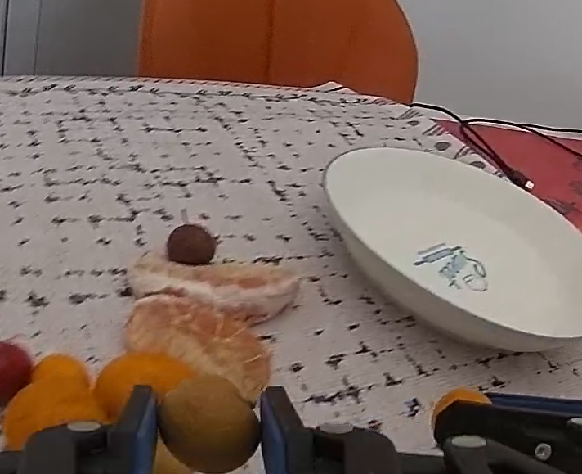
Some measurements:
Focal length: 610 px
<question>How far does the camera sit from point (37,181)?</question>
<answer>Maybe 13.7 inches.</answer>
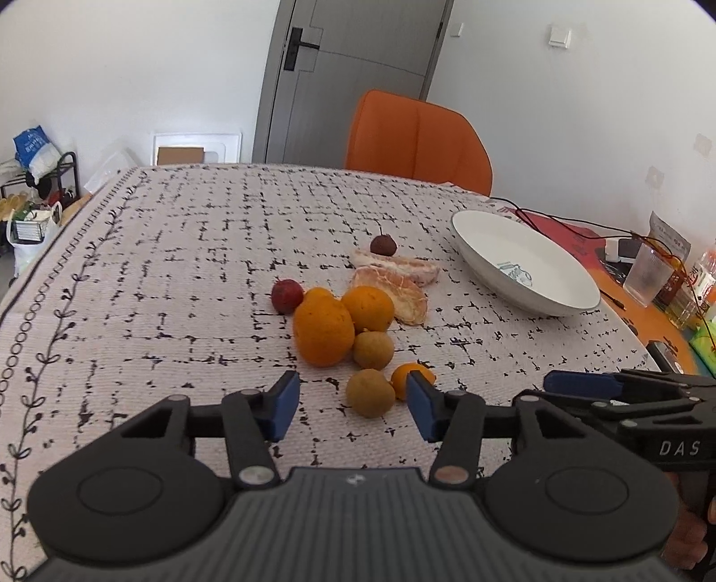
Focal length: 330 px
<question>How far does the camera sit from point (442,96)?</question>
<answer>Maybe 58.5 inches.</answer>
